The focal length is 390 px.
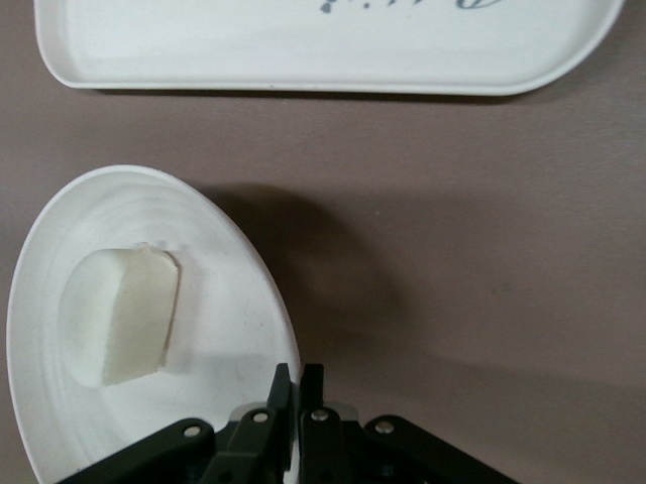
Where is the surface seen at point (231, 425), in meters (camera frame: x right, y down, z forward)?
(-0.030, 0.057, 0.122)

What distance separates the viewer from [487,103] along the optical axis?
16.3 centimetres

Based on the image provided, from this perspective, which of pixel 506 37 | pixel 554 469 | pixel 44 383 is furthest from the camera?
pixel 44 383

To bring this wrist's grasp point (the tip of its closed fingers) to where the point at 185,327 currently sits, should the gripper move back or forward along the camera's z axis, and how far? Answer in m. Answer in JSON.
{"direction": "forward", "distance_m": 0.021}

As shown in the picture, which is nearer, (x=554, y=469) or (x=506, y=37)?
(x=506, y=37)

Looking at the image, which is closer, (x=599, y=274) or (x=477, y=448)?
(x=599, y=274)

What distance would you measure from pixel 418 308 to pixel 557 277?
0.061 meters

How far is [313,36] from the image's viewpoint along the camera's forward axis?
184 mm

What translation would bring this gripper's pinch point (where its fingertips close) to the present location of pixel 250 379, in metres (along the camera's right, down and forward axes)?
(-0.022, 0.000, 0.006)

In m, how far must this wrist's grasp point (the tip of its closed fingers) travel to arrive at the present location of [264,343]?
0.023

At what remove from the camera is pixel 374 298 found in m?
0.194

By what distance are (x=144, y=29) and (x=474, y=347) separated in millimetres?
246

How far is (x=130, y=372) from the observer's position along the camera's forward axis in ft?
0.547

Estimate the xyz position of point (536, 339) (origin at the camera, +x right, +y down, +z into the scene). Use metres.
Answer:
(0.092, 0.042, 0.169)

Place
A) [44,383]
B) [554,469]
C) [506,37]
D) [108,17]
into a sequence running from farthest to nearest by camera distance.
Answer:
[108,17] → [44,383] → [554,469] → [506,37]

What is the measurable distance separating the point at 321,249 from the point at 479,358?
9.2 centimetres

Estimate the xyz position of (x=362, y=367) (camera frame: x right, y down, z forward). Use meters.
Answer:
(0.019, 0.064, 0.203)

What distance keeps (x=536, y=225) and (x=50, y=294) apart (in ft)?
0.769

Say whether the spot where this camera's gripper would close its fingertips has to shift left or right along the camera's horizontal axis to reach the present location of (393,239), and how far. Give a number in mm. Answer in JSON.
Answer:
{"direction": "right", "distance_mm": 43}

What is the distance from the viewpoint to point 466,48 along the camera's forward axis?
159mm

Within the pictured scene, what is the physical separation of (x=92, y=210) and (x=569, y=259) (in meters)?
0.214

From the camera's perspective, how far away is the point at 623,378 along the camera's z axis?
159 mm

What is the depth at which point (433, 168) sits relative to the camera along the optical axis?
175mm

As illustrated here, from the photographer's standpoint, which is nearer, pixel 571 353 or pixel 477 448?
pixel 571 353

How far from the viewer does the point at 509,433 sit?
18.0 cm

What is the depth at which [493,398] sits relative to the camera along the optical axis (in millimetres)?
180
